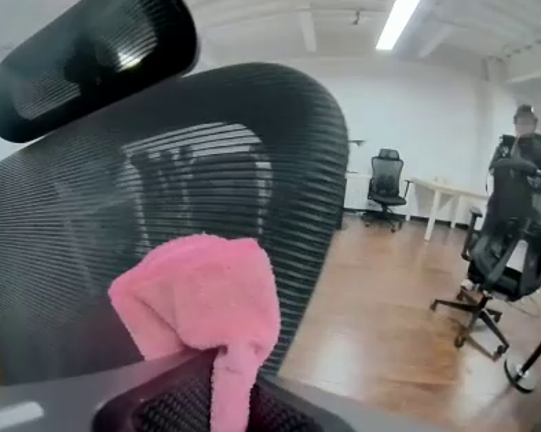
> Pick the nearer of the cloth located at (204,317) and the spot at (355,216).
the cloth located at (204,317)
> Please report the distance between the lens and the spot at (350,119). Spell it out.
three hundred twenty-one centimetres
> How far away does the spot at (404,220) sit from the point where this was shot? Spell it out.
three hundred thirty-four centimetres
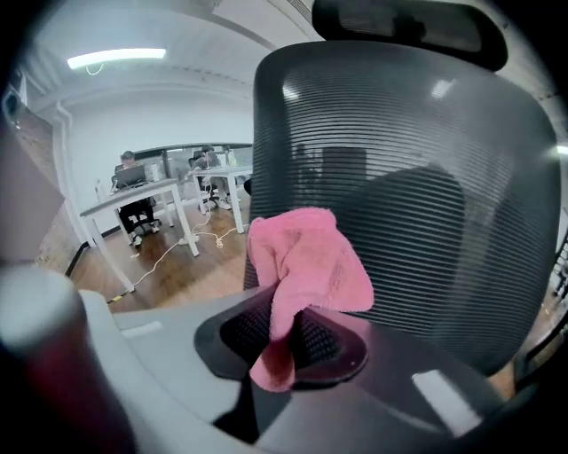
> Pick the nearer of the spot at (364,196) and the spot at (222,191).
the spot at (364,196)
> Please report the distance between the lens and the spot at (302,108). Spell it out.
twelve centimetres
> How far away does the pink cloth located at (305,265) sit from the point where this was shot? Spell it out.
nine centimetres
